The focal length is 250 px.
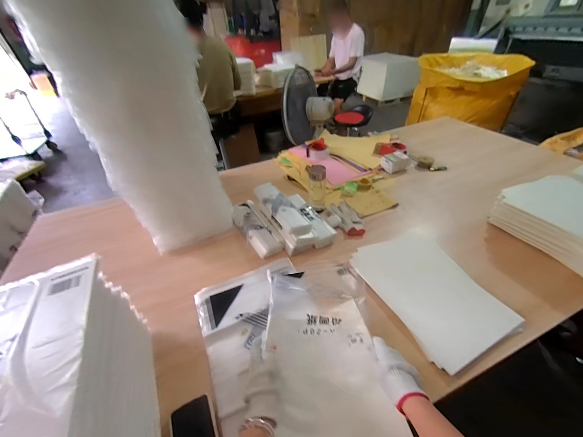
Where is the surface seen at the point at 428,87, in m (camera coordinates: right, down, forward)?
(1.158, -1.110, 2.088)

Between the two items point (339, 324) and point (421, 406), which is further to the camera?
point (339, 324)

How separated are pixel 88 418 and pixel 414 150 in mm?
1607

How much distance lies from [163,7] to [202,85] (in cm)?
133.2

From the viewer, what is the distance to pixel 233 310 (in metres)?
0.696

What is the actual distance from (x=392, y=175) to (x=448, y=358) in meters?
0.820

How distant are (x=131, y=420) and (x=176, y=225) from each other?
0.579 m

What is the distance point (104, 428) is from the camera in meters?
0.333

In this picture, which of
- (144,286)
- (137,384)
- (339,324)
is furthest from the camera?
(144,286)

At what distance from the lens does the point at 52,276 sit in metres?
0.423

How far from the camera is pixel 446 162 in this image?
1.352 m

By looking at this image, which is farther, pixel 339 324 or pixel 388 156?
pixel 388 156

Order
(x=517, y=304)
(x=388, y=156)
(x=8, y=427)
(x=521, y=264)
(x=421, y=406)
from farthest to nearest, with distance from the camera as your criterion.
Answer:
(x=388, y=156)
(x=521, y=264)
(x=517, y=304)
(x=421, y=406)
(x=8, y=427)

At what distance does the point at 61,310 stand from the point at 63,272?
0.092 metres

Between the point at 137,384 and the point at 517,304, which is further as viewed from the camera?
the point at 517,304

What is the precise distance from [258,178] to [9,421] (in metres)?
1.042

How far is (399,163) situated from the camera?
3.782 feet

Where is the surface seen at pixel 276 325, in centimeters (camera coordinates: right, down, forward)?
(-3.5, 25.2, 58.0)

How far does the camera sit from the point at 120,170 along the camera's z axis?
2.216 feet

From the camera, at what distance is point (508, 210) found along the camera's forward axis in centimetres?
80.6

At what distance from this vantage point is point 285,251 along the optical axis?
0.875 metres

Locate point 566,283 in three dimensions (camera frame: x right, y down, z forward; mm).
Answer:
(767, 182, 691)

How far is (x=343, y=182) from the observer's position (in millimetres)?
1166
